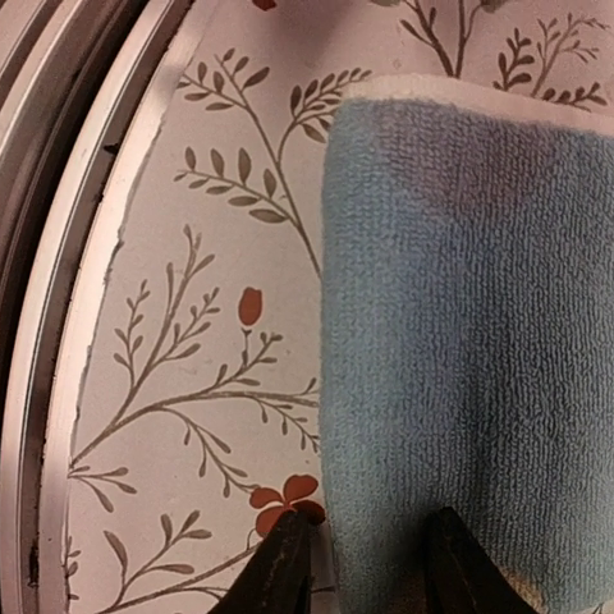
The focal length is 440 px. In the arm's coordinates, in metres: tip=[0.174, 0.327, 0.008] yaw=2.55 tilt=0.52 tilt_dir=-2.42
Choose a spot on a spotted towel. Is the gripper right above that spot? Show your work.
Spotted towel: at (500, 320)
Where the gripper would land: (367, 527)
Gap right in the image: about 0.029 m
Gap up in the image: about 0.048 m
Image right, in the arm's axes = (cos(yaw), sin(yaw)) = (cos(2.55), sin(2.55)) = (-0.830, 0.558)
Image up, in the arm's axes = (-sin(yaw), cos(yaw)) = (-0.558, -0.830)
Move = gap right * image right + gap up * image up = 0.029 * (-0.830, 0.558) + 0.048 * (-0.558, -0.830) = (-0.051, -0.024) m
New position = tip + move = (0.174, 0.327) + (-0.051, -0.024) = (0.123, 0.303) m
Length of the move = sqrt((-0.051)^2 + (-0.024)^2) = 0.056 m
Lined up (within 0.02 m)? 0.056 >= 0.02, so no
